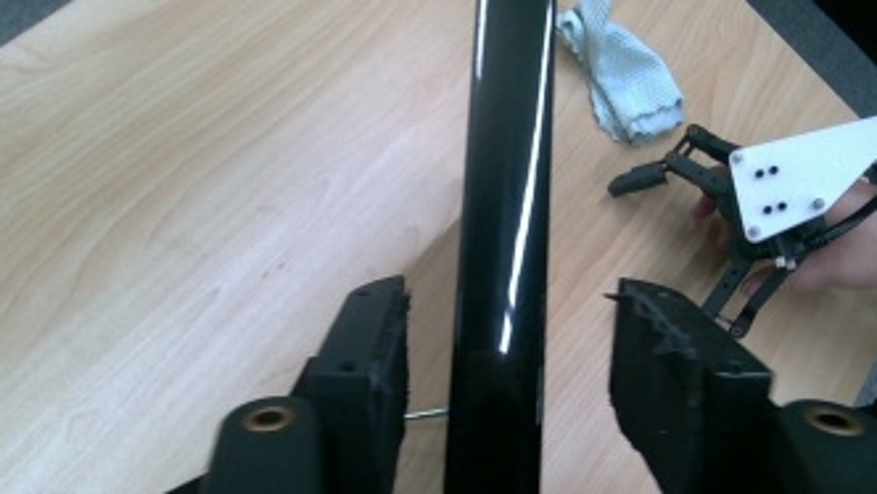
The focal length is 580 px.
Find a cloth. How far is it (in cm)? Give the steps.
Position in the image: (635, 91)
Edges: (590, 82), (653, 50)
Span in pixels = √((653 − 590)² + (82 − 50)²) = 71 px
Actual span ≈ 4.9 cm
Depth = focal length × actual span ÷ span in pixels = 580 × 4.9 ÷ 71 = 40.0 cm
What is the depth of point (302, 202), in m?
0.366
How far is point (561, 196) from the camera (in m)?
0.420
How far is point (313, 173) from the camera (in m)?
0.371
